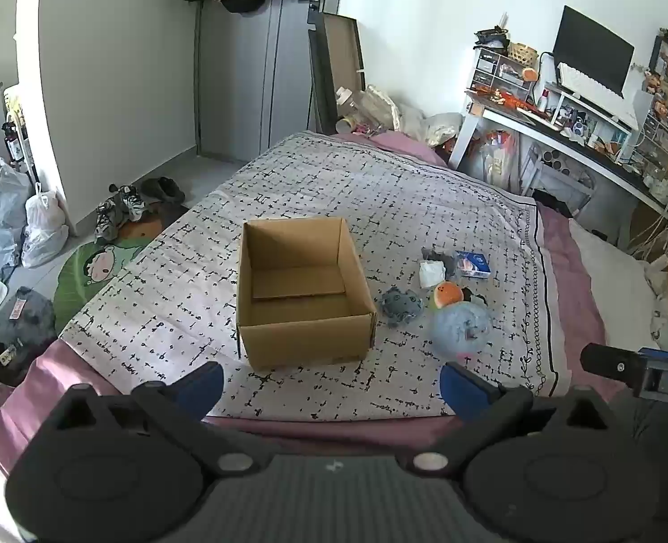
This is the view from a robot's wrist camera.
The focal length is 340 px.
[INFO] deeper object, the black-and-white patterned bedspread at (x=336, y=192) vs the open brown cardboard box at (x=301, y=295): The black-and-white patterned bedspread.
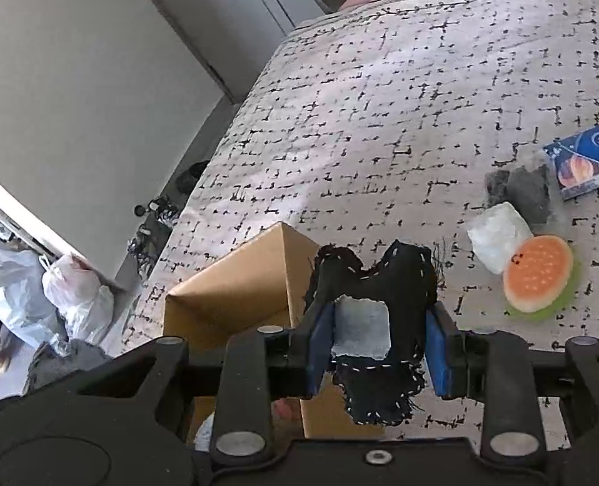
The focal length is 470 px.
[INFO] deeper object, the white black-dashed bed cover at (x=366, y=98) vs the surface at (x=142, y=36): The surface at (x=142, y=36).
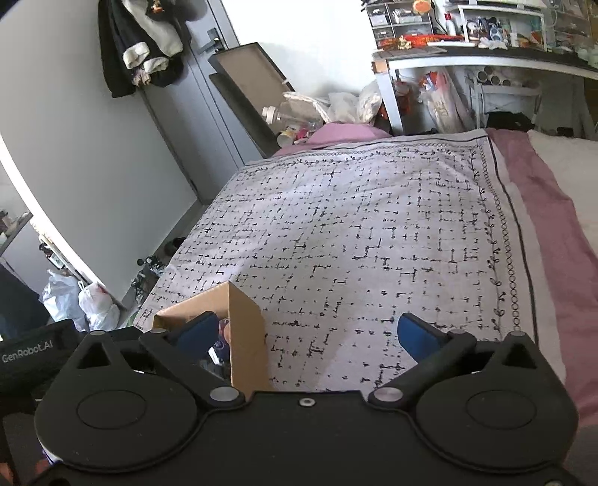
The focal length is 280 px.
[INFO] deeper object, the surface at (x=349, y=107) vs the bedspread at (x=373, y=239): The surface at (x=349, y=107).
